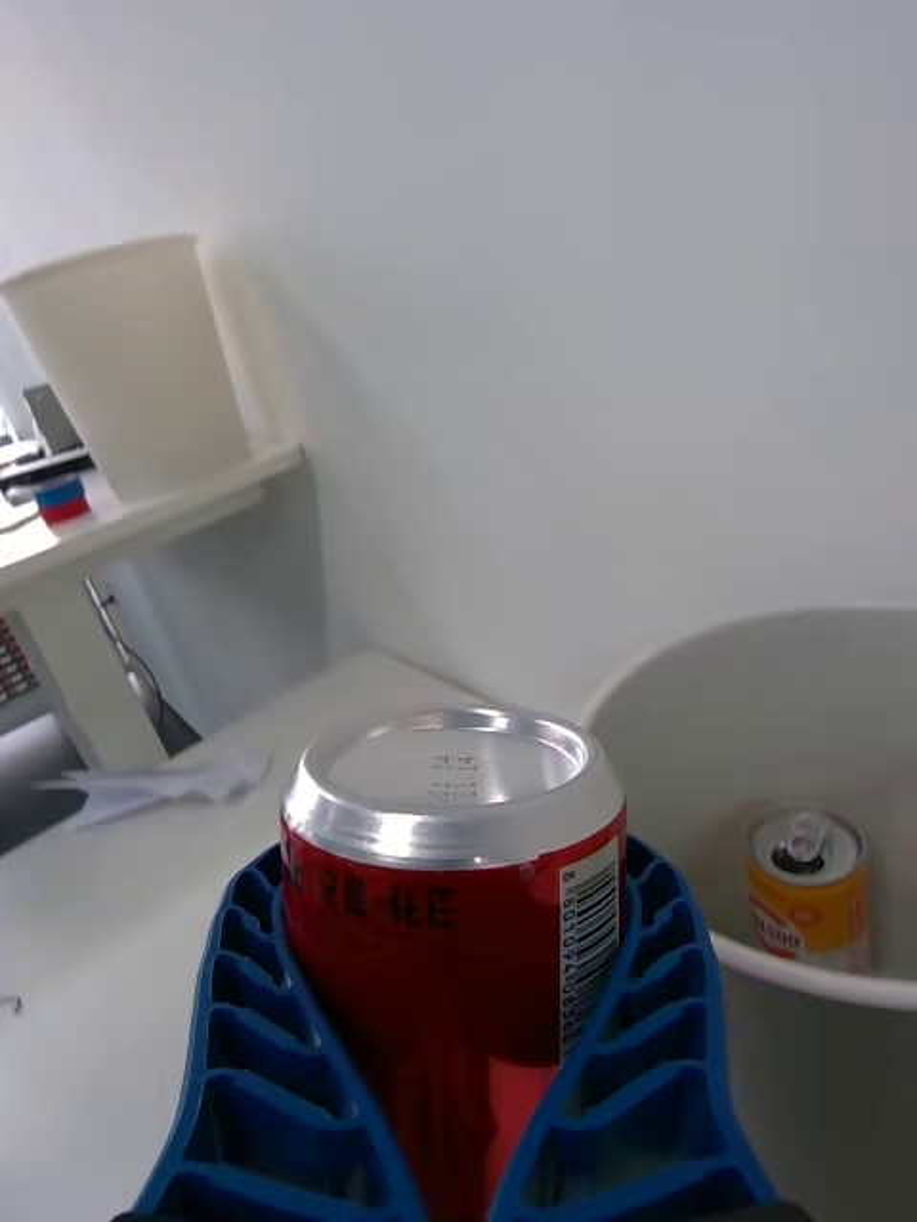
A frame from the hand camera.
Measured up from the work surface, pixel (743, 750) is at 0.160 metres.
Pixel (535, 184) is 0.430 metres above the work surface.
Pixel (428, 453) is 0.263 metres above the work surface.
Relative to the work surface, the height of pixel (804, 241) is 0.370 metres.
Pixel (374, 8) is 0.559 metres above the work surface.
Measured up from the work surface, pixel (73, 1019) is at 0.000 metres.
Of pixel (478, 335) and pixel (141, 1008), pixel (141, 1008) is lower.
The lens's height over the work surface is 0.414 metres.
